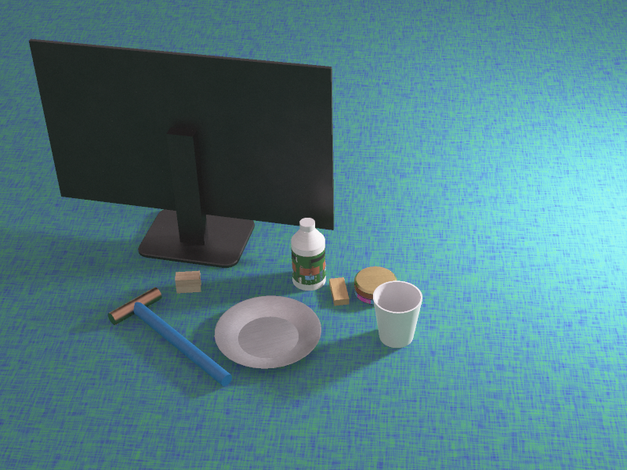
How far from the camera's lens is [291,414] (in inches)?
72.43

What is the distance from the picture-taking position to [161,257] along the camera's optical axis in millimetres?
2188

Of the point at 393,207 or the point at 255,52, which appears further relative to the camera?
the point at 255,52

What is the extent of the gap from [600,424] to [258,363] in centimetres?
61.5

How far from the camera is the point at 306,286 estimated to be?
2098 mm

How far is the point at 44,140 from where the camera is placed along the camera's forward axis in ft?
8.459

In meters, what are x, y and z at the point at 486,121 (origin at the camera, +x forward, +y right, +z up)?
(2.600, 0.429, 0.281)

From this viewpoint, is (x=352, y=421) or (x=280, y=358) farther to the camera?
(x=280, y=358)

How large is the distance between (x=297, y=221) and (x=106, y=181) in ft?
1.363

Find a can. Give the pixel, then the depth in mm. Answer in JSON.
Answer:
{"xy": [371, 282], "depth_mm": 2066}

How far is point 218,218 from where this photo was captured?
2287 millimetres

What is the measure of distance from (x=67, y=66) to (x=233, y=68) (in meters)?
0.341

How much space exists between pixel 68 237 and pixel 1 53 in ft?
3.046

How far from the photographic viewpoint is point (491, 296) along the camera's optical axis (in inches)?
81.79

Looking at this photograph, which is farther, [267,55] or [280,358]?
[267,55]

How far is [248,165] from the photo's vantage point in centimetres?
209.4

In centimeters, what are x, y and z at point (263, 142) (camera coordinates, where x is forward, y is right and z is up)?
(205.2, -9.7, 18.0)

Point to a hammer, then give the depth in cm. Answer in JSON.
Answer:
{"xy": [168, 333], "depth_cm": 197.9}

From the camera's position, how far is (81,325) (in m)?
2.038
